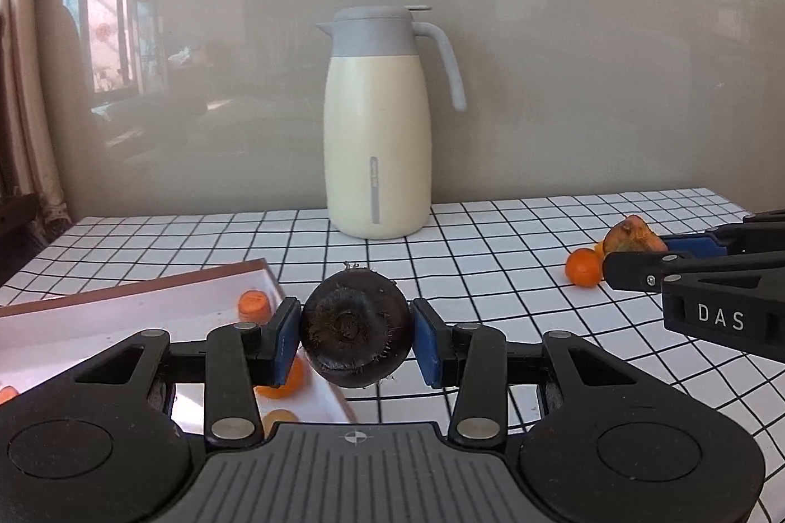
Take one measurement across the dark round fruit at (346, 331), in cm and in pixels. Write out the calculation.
Real size ≈ 3.8 cm
Opposite edges: (305, 351), (407, 303)
Apparent size = √((407 − 305)² + (351 − 303)²) = 113 px
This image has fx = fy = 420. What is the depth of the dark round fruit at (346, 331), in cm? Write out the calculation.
Distance = focal length × real size / apparent size = 420 × 3.8 / 113 = 14.1 cm
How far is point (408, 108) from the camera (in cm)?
46.2
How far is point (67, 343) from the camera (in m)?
0.308
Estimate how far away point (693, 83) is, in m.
0.550
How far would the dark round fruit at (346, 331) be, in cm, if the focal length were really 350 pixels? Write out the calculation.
Distance = focal length × real size / apparent size = 350 × 3.8 / 113 = 11.8 cm
